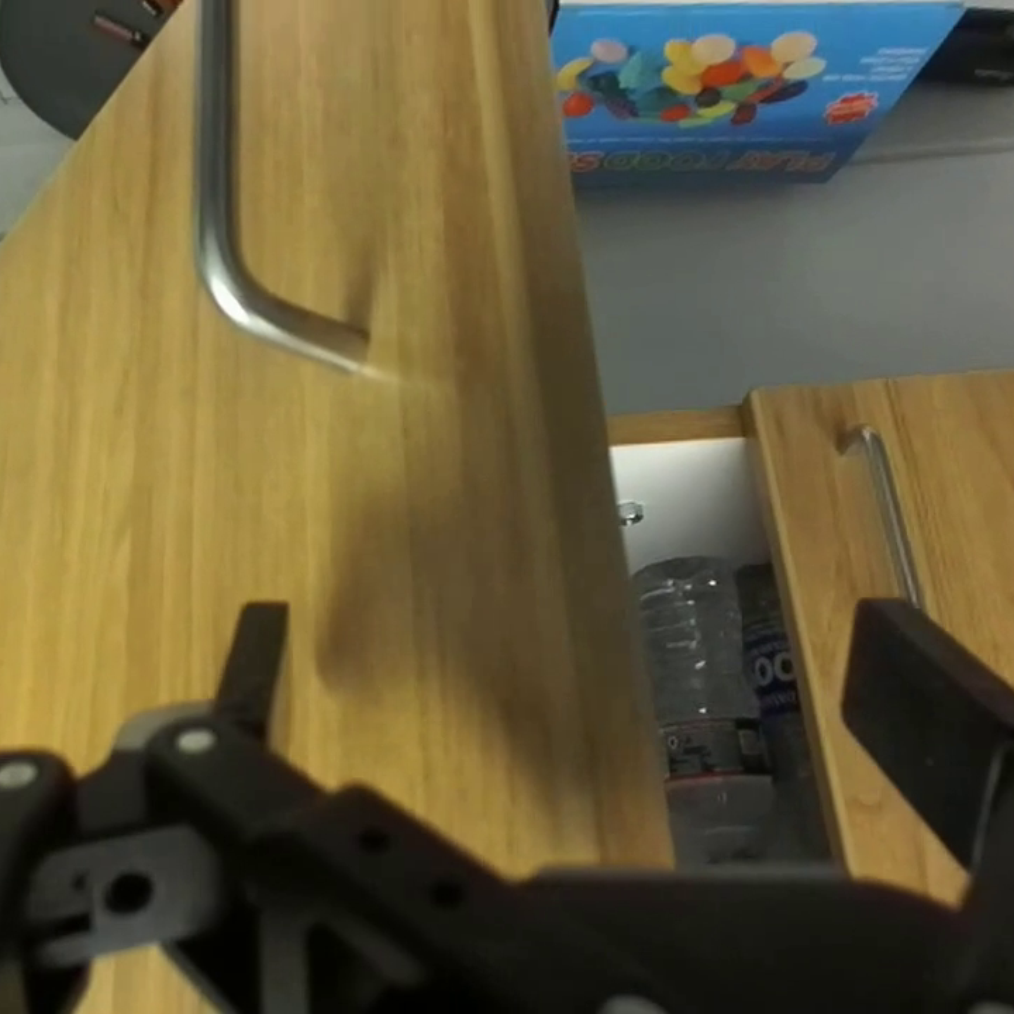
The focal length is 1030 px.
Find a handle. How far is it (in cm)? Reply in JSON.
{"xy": [862, 438], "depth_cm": 46.0}
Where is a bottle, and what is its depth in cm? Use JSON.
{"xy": [718, 776], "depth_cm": 63.1}
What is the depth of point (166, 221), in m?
0.25
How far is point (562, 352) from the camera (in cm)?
14.7
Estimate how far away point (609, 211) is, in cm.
94.7
